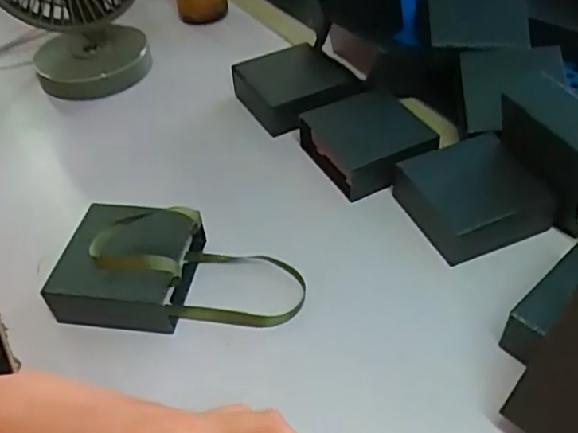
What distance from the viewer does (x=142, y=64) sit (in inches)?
25.16

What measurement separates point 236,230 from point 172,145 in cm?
12.9

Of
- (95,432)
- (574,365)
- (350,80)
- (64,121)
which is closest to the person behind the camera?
(95,432)

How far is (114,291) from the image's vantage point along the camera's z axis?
397mm

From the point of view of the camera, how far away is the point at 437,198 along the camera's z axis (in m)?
0.454

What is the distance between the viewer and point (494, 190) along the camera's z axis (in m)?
0.454

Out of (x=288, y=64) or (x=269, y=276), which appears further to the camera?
(x=288, y=64)

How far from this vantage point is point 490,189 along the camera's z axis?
17.92 inches

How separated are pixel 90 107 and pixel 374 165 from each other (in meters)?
0.330

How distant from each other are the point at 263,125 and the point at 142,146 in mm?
163

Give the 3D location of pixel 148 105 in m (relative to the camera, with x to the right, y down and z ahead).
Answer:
(-0.147, -0.116, 0.621)

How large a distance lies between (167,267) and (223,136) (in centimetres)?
24.5

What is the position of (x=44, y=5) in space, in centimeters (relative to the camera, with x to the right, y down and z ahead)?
(-25.1, -21.8, 61.2)

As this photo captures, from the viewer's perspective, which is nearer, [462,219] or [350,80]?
[462,219]

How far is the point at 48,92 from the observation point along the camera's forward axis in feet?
2.062

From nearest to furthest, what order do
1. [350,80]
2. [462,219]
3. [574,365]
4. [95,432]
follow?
[95,432], [574,365], [462,219], [350,80]

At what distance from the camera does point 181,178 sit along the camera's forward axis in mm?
669

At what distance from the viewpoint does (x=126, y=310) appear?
403mm

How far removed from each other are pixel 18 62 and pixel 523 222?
53.3 cm

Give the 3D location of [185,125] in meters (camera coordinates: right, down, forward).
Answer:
(-0.107, -0.095, 0.617)

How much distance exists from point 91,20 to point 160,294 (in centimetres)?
35.7

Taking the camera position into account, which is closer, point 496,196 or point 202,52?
point 496,196

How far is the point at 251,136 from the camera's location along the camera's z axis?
1.883 feet
